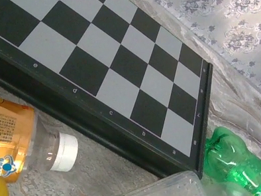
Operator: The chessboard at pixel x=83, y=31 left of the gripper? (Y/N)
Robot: Y
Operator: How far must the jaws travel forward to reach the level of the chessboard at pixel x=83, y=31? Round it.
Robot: 20 centimetres
